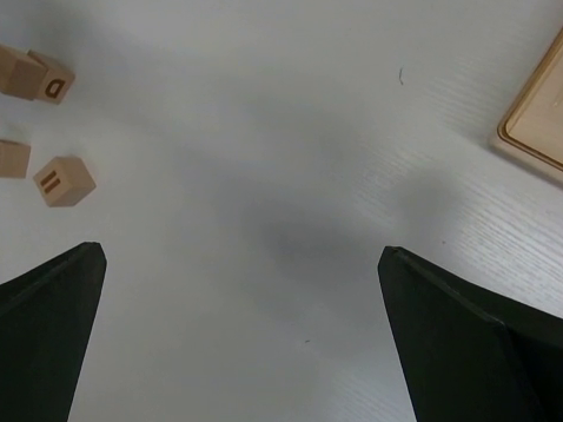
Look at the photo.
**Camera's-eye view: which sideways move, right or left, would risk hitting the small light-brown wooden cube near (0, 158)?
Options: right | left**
left

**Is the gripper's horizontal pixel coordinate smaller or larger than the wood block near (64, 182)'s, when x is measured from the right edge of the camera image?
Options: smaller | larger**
smaller

